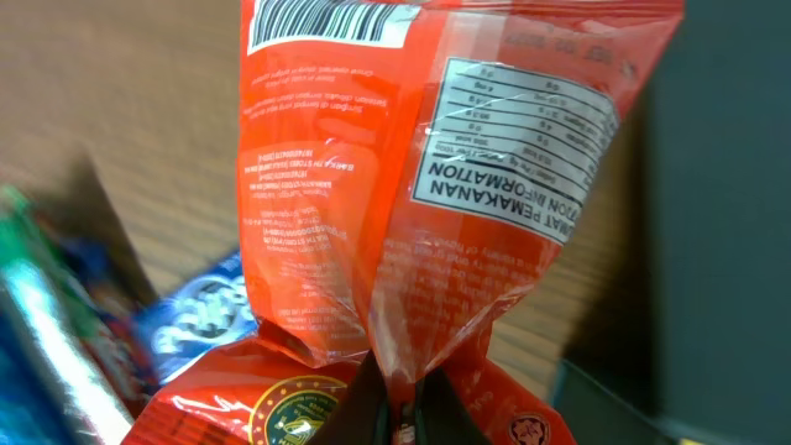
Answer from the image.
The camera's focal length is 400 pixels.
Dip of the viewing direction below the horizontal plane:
90 degrees
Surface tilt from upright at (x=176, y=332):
66 degrees
